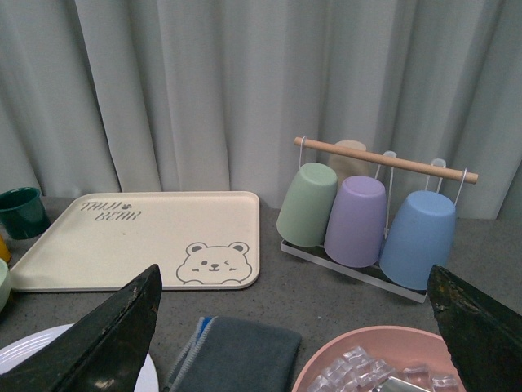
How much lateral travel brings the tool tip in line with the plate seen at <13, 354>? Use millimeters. 280 mm left, approximately.
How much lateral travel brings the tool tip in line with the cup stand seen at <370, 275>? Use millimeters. 150 mm right, approximately.
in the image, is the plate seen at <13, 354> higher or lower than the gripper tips In the image, the plate seen at <13, 354> appears lower than the gripper tips.
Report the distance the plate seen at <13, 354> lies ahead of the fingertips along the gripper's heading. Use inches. Approx. 5.7 in.
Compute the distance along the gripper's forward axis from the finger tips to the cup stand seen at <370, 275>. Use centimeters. That'd be 27.8 cm.
